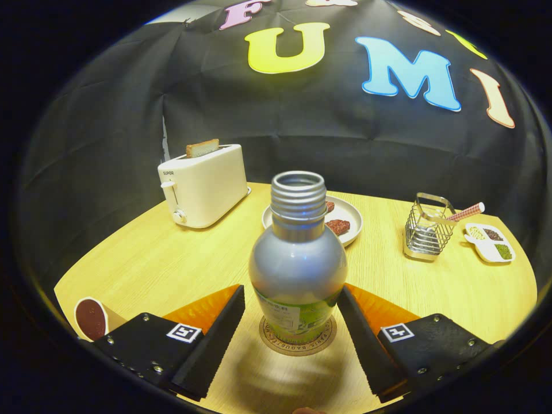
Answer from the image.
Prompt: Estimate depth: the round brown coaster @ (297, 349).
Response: Approximately 14.9cm.

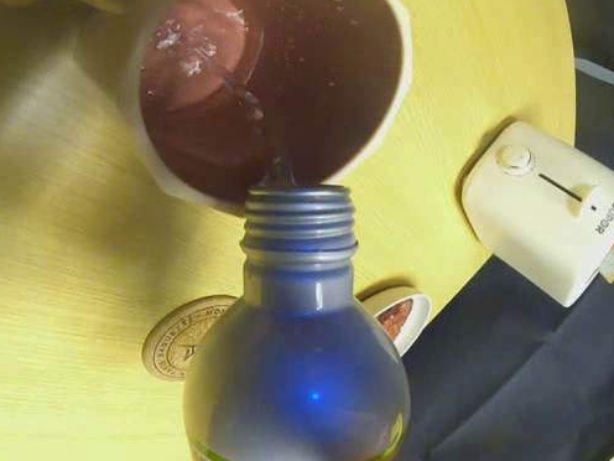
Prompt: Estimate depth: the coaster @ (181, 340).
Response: Approximately 32.6cm.

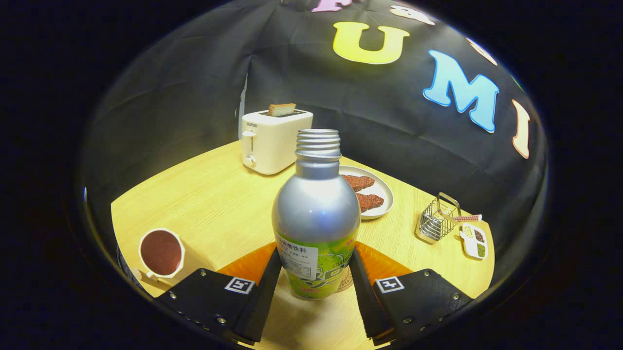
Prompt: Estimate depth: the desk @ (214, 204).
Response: Approximately 31.5cm.

